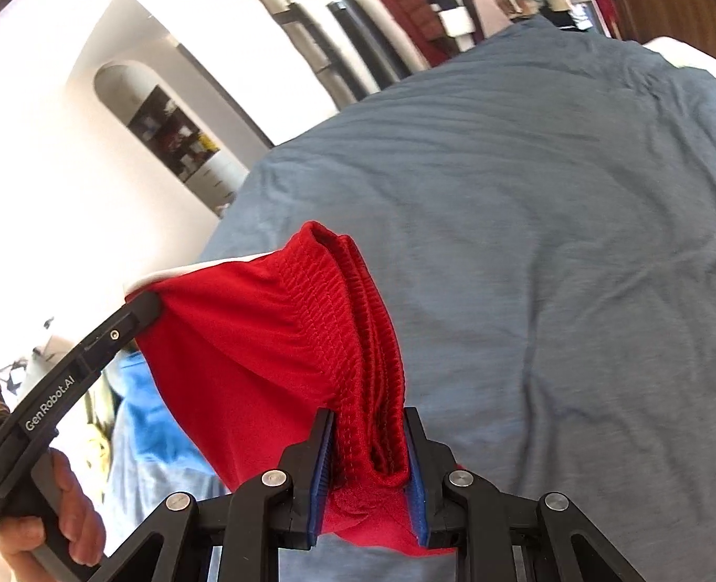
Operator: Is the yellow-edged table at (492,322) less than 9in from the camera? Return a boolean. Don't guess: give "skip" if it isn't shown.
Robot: skip
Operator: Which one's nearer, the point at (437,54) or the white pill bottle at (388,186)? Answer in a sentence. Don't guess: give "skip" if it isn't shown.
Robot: skip
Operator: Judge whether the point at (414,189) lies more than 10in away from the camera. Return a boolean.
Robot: true
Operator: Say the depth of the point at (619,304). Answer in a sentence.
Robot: The camera is separated from the point at (619,304) by 9.5in.
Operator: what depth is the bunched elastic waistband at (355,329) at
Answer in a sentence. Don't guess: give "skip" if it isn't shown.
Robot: Seen from the camera, the bunched elastic waistband at (355,329) lies at a depth of 4.3in.
